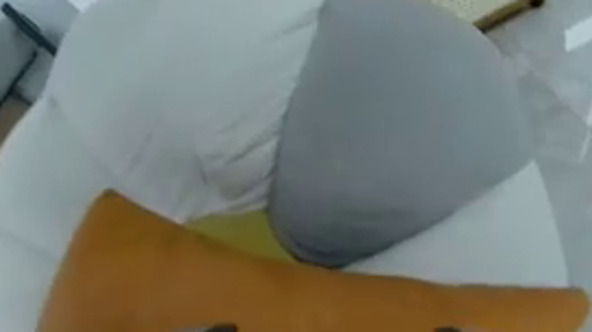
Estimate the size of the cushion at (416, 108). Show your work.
Real size ≈ 25.1 cm
Opposite edges: (365, 256), (450, 13)
Size in the image = √((450 − 365)² + (256 − 13)²) = 257 px
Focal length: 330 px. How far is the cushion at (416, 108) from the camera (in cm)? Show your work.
Depth = focal length × real size ÷ size in the image = 330 × 25.1 ÷ 257 = 32.2 cm
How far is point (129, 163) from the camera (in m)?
0.466
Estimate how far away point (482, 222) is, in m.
0.258
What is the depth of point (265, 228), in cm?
43.9
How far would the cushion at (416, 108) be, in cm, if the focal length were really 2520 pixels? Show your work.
Depth = focal length × real size ÷ size in the image = 2520 × 25.1 ÷ 257 = 246.1 cm
